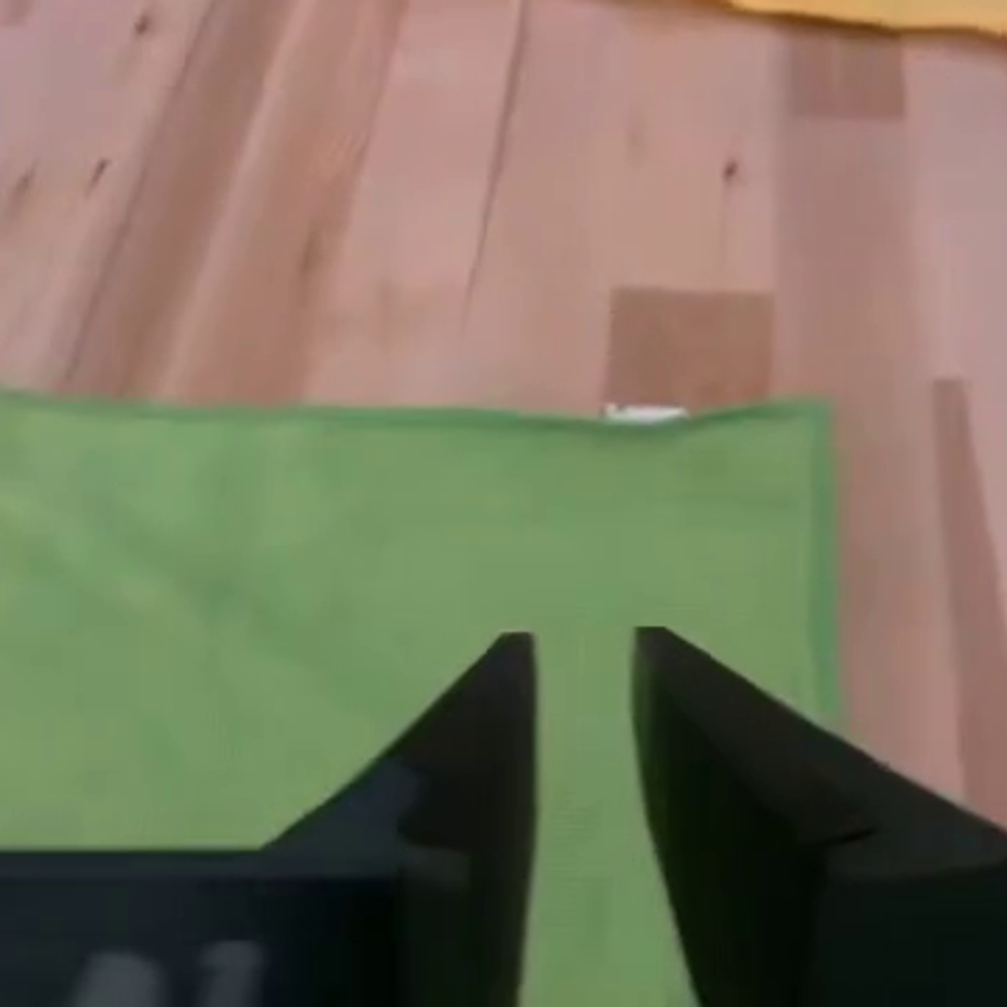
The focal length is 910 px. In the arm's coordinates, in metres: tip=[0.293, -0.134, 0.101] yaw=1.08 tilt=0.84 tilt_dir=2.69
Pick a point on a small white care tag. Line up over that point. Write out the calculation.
Small white care tag: at (627, 415)
Spot straight below the gripper: (565, 822)
Gap right in the image ~ 0.022 m
Gap up in the image ~ 0.109 m
Image right, in the arm's axes = (cos(yaw), sin(yaw)) = (cos(1.08), sin(1.08)) = (0.471, 0.882)
Image up, in the arm's axes = (-sin(yaw), cos(yaw)) = (-0.882, 0.471)
Move = gap right * image right + gap up * image up = 0.022 * (0.471, 0.882) + 0.109 * (-0.882, 0.471) = (-0.086, 0.071) m
Goal = tip + move = (0.293, -0.134) + (-0.086, 0.071) = (0.207, -0.063) m
Length of the move = sqrt((-0.086)**2 + 0.071**2) = 0.112 m
Lined up before moving (within 0.02 m)? 0.112 >= 0.02, so no
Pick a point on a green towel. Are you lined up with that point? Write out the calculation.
Green towel: at (60, 625)
Spot straight below the gripper: (565, 822)
Gap right in the image ~ -0.131 m
Gap up in the image ~ 0.051 m
Image right, in the arm's axes = (cos(yaw), sin(yaw)) = (cos(1.08), sin(1.08)) = (0.471, 0.882)
Image up, in the arm's axes = (-sin(yaw), cos(yaw)) = (-0.882, 0.471)
Move = gap right * image right + gap up * image up = -0.131 * (0.471, 0.882) + 0.051 * (-0.882, 0.471) = (-0.107, -0.092) m
Goal = tip + move = (0.293, -0.134) + (-0.107, -0.092) = (0.186, -0.226) m
Length of the move = sqrt((-0.107)**2 + (-0.092)**2) = 0.141 m
Lined up (within 0.02 m)? 0.141 >= 0.02, so no
